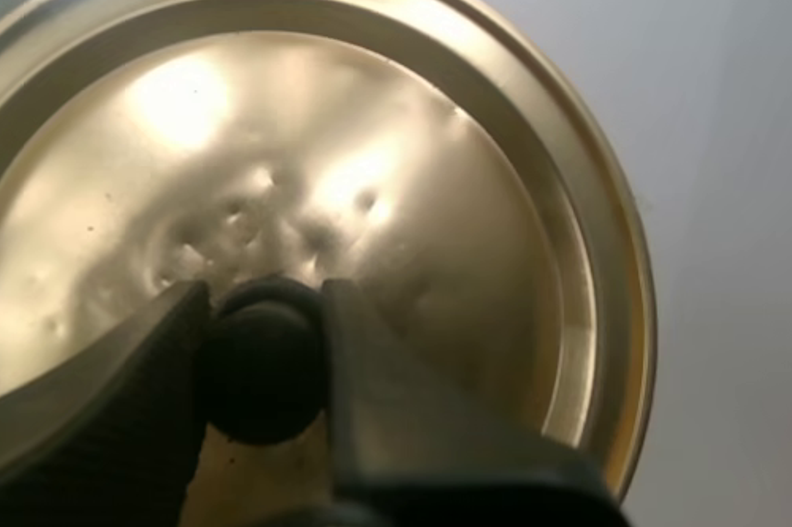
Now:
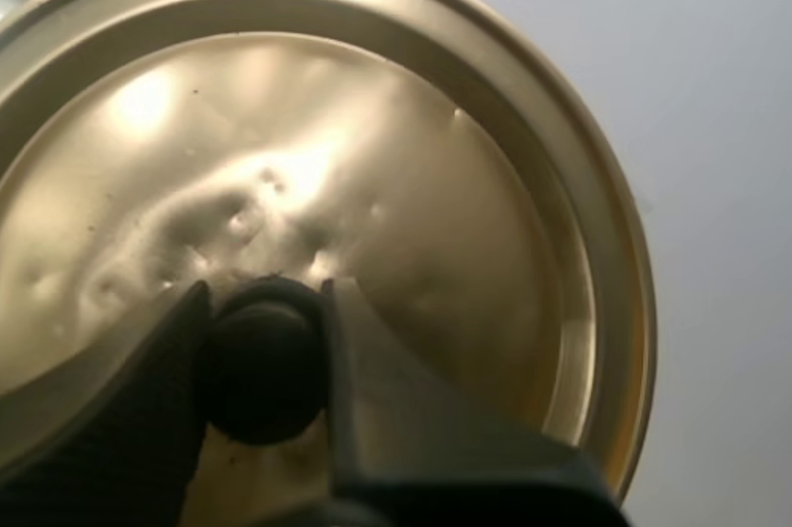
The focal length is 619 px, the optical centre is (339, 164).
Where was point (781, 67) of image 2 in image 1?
[555, 54]
